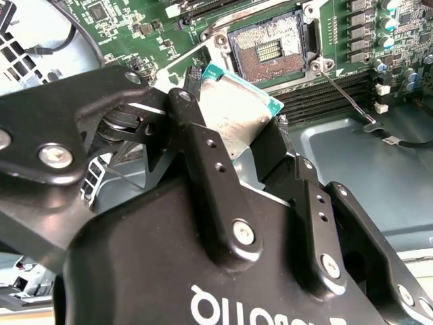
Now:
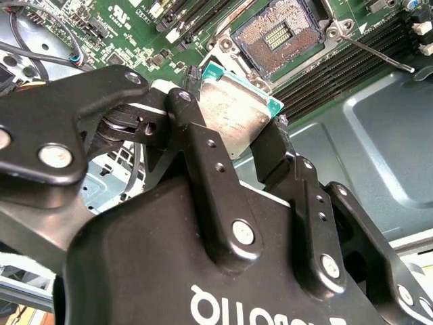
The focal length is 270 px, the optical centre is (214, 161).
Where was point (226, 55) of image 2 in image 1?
[218, 50]
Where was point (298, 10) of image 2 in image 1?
[294, 34]
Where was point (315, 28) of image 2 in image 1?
[303, 57]
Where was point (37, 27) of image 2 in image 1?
out of view
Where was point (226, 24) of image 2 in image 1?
[227, 21]
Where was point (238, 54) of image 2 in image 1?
[228, 54]
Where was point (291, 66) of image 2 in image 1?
[271, 83]
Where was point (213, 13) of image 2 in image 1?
[218, 6]
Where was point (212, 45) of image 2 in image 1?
[206, 35]
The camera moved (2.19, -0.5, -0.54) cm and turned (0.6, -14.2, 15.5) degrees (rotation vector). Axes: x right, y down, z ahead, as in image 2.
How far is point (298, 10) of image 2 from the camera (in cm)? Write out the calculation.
In image 1: (294, 34)
Lens distortion: small
Without the rotation = (294, 34) rotated by (-0.6, 14.2, -15.5) degrees = (331, -2)
Disparity in x = 331 - 298 = 33 px
Pixels from centre = 331 - 214 = 117 px
Depth = (focal length * move right - pixels from centre * move ahead) / disparity = (270 * 2.19 - 117 * (-0.54)) / 33 = (591.3 - (-63.18)) / 33 = 654.48 / 33 = 19.8 cm
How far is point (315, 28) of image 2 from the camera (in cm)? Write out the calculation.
In image 1: (303, 57)
Lens distortion: small
Without the rotation = (303, 57) rotated by (-0.6, 14.2, -15.5) degrees = (348, 18)
Disparity in x = 348 - 315 = 33 px
Pixels from centre = 348 - 214 = 134 px
Depth = (focal length * move right - pixels from centre * move ahead) / disparity = (270 * 2.19 - 134 * (-0.54)) / 33 = (591.3 - (-72.36)) / 33 = 663.66 / 33 = 20.1 cm
